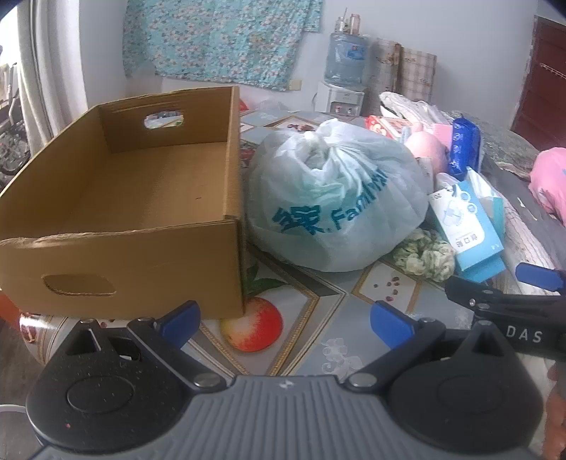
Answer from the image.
measured distance the point at [312, 84] to the open brown cardboard box @ [141, 198]: 1847 millimeters
proximity winner the point at [230, 185] vs the open brown cardboard box @ [141, 198]: the point at [230, 185]
which farther the point at [241, 372] or the point at [328, 325]: the point at [328, 325]
the point at [498, 268] distance from viewpoint: 259 millimeters
the point at [385, 260] z-depth: 297 millimeters
depth to the point at [276, 157]: 260 millimeters
range to the point at [312, 84]: 1741 millimeters
